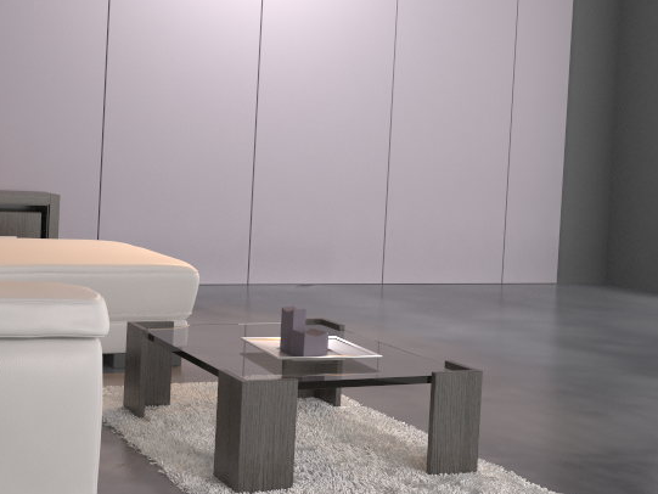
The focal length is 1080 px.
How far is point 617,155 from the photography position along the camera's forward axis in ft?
26.9

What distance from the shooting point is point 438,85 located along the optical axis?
7.43m

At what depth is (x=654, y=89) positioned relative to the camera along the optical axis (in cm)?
787

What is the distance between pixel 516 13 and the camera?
7.69m

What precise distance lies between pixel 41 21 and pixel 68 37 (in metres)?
0.18

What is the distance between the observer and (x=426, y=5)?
7.33 meters

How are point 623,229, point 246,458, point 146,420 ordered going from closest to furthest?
point 246,458 < point 146,420 < point 623,229

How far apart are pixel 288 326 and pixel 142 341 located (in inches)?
19.7

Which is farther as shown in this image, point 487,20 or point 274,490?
point 487,20

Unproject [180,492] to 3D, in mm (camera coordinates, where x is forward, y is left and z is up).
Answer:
(2629, 360, -592)

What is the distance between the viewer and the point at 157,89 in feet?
21.3

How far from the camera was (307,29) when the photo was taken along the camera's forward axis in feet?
22.7

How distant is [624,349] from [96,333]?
364 cm

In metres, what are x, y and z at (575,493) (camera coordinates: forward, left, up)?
(2.84, -0.63, -0.63)

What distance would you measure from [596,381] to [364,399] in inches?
43.8

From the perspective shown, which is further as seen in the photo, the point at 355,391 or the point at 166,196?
the point at 166,196

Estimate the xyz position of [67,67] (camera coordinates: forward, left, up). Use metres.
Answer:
(6.21, 1.53, 1.05)

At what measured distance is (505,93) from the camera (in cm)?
771

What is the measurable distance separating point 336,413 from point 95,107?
3.43 metres

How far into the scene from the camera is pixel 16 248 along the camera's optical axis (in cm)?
414

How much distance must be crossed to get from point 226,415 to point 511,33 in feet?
18.4

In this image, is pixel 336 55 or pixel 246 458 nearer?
pixel 246 458

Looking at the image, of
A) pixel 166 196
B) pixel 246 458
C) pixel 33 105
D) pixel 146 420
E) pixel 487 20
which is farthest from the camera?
pixel 487 20
